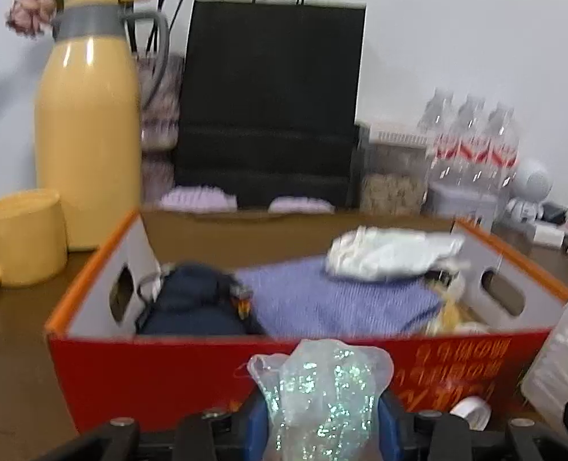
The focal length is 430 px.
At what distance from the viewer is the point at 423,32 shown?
2.167ft

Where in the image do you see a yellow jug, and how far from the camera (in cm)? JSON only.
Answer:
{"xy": [88, 134], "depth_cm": 43.9}

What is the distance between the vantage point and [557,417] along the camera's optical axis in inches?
5.83

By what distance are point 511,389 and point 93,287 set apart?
0.868 feet

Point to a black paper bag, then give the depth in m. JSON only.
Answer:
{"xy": [271, 100], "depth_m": 0.594}

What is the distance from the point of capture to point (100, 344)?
175 millimetres

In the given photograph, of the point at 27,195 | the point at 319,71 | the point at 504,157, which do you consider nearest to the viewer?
the point at 27,195

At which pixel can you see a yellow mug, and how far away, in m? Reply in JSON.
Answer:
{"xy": [16, 237], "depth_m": 0.362}

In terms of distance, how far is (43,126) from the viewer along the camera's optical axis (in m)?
0.429

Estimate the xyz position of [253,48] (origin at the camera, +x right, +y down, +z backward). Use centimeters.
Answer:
(-4.8, -26.4, -57.5)

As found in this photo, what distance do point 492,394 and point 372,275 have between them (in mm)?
106

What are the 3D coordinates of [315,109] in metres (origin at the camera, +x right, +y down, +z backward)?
(0.042, -0.174, -0.595)

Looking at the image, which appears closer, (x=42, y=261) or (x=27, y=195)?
(x=42, y=261)

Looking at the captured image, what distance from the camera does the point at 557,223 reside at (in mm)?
707

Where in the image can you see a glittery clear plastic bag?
[322, 408]

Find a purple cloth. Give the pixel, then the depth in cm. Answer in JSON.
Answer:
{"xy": [339, 300], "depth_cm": 26.6}

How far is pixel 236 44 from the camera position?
22.58 inches

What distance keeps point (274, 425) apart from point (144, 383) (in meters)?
0.091

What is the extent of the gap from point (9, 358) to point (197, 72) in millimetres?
460

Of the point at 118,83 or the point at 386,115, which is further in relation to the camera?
the point at 386,115

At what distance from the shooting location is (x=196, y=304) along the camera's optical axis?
0.272 m

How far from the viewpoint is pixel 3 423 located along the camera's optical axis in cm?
20.1
